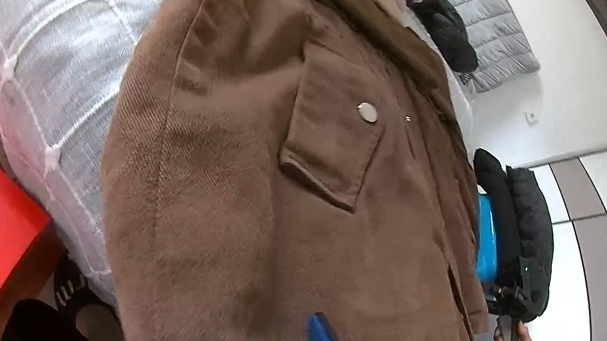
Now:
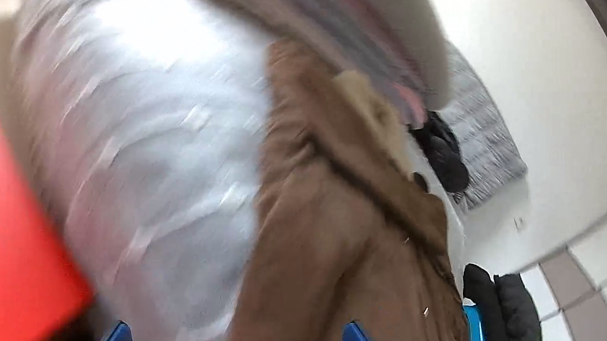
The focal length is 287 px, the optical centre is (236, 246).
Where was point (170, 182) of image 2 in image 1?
[74, 68]
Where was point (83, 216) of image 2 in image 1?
[11, 137]
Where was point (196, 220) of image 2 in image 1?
[107, 104]
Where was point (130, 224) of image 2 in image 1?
[42, 131]
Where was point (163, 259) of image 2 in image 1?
[80, 161]
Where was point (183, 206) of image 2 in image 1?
[90, 90]
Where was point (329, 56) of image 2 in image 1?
out of view
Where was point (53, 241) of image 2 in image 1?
out of view
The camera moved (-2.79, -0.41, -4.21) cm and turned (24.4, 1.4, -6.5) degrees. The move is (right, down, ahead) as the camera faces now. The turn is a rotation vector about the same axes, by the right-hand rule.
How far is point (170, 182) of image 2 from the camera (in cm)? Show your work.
Same point in image 1: (74, 68)
Lens distortion: too large to triangulate
Estimated depth ≈ 15.3 cm
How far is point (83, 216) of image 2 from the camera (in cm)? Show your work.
Same point in image 1: (11, 137)
Lens distortion: too large to triangulate
Estimated depth ≈ 18.8 cm
